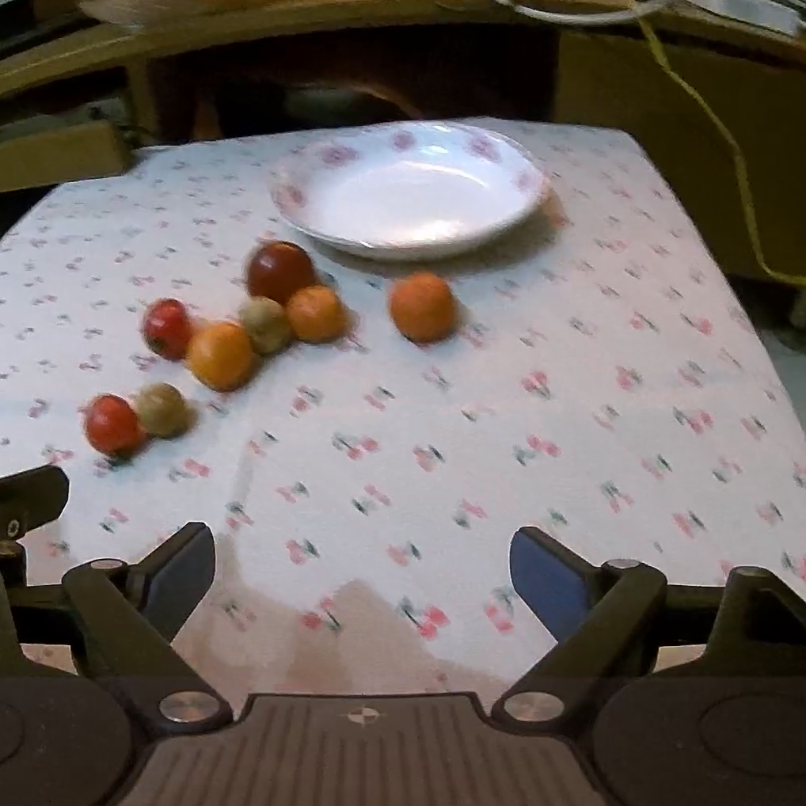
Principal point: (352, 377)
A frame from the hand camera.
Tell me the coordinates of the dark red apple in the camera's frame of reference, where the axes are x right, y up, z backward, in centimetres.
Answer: -4.7, 6.6, -31.6
